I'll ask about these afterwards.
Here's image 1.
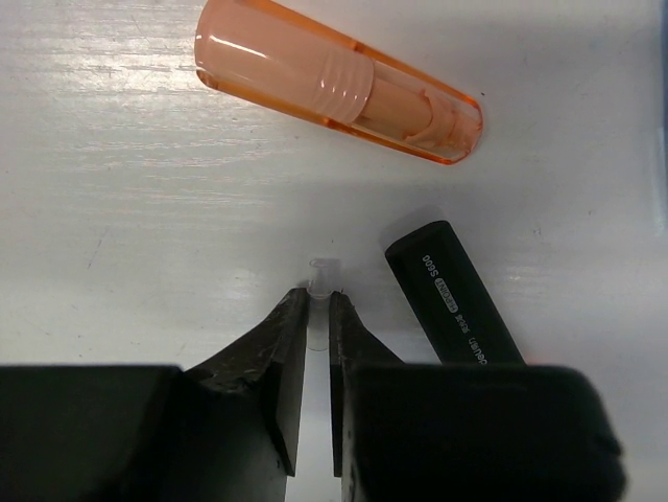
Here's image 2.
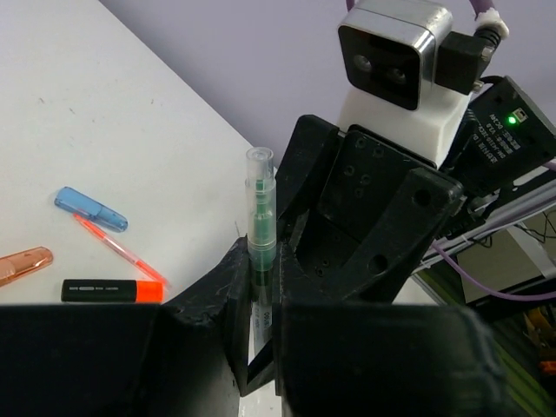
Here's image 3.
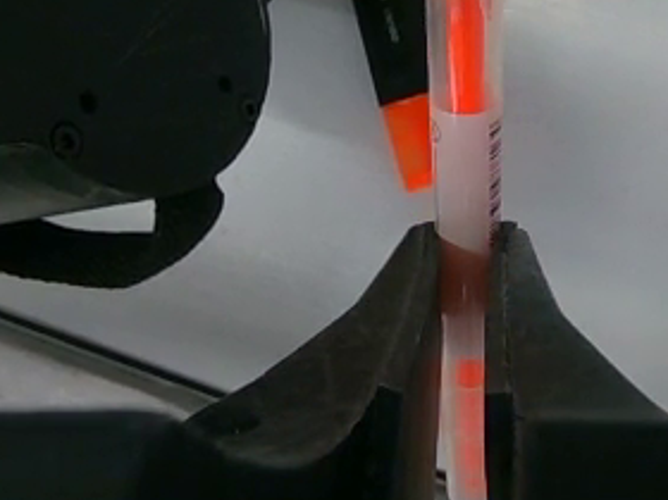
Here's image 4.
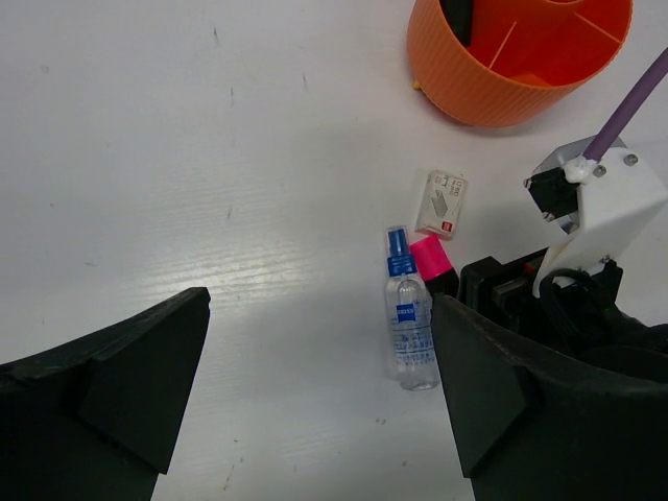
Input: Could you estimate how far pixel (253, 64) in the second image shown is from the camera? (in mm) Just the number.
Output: 679
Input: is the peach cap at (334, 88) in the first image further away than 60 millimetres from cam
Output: yes
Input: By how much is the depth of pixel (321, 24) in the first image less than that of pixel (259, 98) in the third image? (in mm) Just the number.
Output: 39
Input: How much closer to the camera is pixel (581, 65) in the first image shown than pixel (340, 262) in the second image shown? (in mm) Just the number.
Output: 66
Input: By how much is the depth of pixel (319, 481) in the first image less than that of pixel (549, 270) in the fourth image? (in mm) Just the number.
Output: 32
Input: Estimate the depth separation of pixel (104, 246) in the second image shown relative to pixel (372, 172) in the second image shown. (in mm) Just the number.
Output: 237
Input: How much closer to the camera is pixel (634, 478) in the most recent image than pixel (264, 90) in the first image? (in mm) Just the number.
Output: 61
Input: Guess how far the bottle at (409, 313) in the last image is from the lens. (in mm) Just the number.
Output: 320
